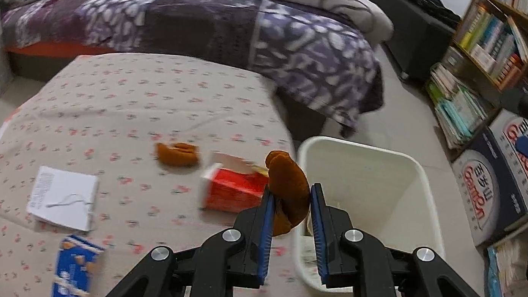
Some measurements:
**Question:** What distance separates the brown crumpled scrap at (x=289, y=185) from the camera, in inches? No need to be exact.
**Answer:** The depth is 4 inches.

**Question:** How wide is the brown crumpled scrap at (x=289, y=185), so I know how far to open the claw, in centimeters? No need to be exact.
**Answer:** Best guess: 2 centimeters.

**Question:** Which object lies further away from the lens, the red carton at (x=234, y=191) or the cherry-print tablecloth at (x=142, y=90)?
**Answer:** the cherry-print tablecloth

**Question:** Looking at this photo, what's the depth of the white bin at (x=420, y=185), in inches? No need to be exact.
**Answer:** I'd say 14 inches.

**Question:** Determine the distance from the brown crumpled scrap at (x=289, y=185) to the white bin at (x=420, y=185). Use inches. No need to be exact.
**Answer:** Straight line: 13 inches.

